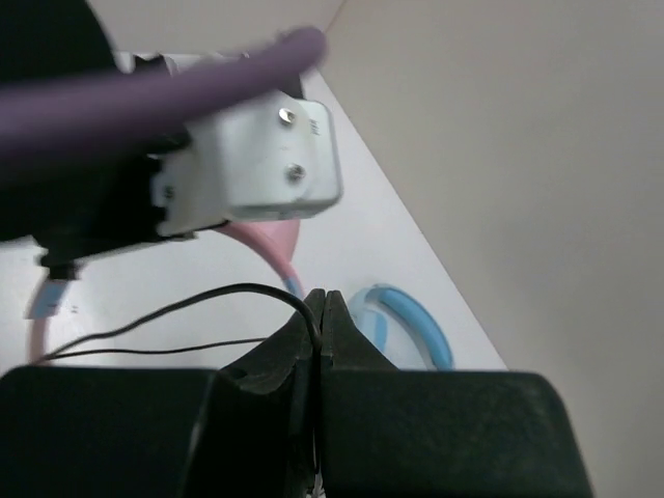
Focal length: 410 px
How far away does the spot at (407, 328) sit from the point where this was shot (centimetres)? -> The spot at (407, 328) sits about 69.1 centimetres away.
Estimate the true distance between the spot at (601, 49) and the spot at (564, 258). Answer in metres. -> Best guess: 0.309 metres.
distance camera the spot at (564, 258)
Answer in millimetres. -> The depth is 657 millimetres.
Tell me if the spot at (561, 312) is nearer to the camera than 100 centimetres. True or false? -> True
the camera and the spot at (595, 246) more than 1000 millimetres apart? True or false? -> False
